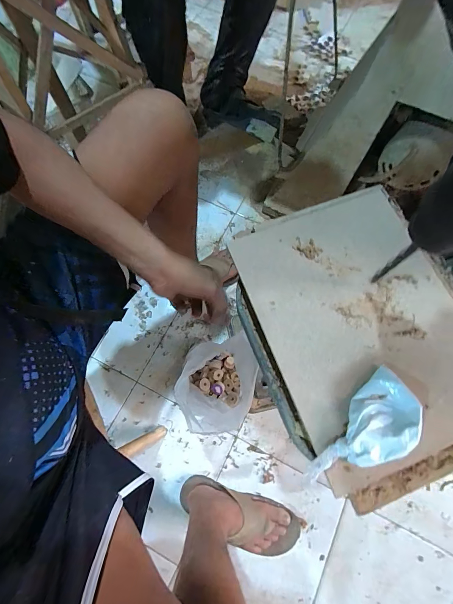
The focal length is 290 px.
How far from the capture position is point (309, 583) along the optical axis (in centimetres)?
64.2

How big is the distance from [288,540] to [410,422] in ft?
1.951

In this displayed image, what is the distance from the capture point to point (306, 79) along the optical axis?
3.651ft

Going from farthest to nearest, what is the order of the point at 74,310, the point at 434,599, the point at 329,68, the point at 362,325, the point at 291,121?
the point at 329,68 → the point at 291,121 → the point at 434,599 → the point at 74,310 → the point at 362,325

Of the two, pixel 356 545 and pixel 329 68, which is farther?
pixel 329 68

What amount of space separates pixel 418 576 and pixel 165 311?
85.8 centimetres

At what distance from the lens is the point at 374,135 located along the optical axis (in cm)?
58.8

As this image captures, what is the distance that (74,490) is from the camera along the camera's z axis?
333mm

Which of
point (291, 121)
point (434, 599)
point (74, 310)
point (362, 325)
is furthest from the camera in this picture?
point (291, 121)

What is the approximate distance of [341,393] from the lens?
0.950 ft

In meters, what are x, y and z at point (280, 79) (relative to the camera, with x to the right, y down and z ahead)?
(0.211, -0.861, 1.128)

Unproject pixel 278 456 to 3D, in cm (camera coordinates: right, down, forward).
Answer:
(13.0, 38.3, 72.2)

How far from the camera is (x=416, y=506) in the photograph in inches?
27.04

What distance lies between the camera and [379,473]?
269 mm

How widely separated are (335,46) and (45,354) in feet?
4.920

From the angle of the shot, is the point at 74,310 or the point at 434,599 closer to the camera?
the point at 74,310

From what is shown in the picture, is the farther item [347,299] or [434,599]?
[434,599]

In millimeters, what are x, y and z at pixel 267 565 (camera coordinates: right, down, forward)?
(93, 589, 652)

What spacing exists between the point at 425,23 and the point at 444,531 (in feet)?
3.262

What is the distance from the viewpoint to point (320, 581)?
640mm

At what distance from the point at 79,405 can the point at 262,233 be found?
312mm

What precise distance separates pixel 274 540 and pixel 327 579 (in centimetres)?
13.7

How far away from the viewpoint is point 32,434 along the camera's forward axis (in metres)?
0.293
